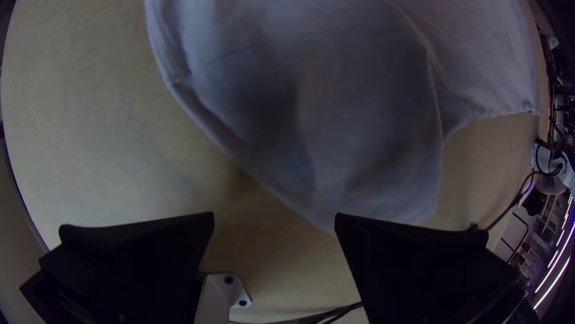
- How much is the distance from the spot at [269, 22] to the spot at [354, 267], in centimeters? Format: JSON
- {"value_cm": 13.0}
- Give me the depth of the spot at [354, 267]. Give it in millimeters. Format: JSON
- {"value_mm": 83}
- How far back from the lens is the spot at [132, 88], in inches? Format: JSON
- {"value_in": 3.8}
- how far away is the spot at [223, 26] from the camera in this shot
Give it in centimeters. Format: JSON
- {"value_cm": 9.0}
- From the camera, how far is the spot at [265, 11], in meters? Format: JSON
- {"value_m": 0.089}
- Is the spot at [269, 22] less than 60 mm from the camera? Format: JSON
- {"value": false}
